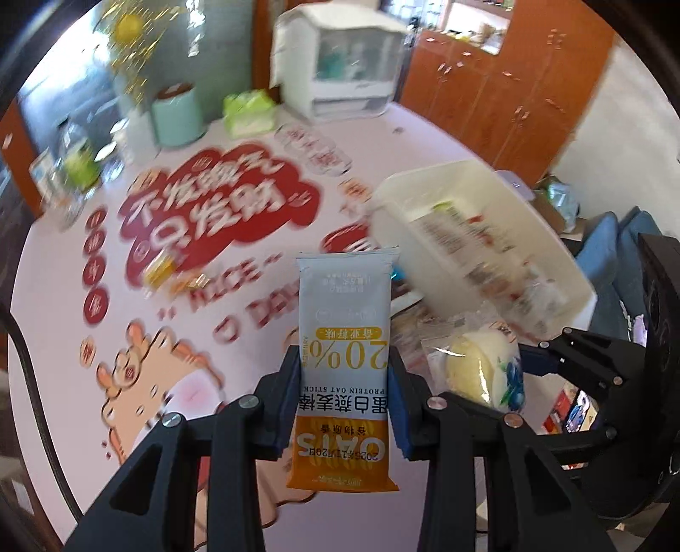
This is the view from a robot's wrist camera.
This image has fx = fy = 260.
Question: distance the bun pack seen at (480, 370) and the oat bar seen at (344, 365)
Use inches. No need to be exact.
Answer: Around 3 in

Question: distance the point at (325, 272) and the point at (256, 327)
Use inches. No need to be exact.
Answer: Around 7 in

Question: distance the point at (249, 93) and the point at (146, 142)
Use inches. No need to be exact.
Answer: Around 10 in

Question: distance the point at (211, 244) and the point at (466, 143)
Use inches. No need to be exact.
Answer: Around 80 in

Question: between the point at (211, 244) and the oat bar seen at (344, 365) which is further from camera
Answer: The point at (211, 244)

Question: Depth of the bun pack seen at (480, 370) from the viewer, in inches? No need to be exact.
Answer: Around 5 in

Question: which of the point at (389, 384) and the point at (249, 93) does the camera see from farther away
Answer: The point at (249, 93)

